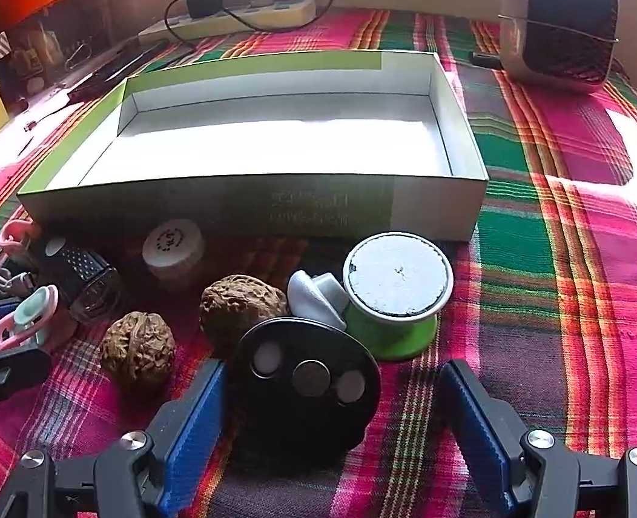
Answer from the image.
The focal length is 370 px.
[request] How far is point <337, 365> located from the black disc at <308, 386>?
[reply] 1.1 centimetres
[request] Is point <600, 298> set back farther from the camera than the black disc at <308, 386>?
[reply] Yes
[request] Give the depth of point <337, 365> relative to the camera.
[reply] 10.8 centimetres
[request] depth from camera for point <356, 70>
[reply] 24.0 centimetres
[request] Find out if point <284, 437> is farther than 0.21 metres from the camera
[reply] No
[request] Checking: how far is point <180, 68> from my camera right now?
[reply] 24.6 centimetres
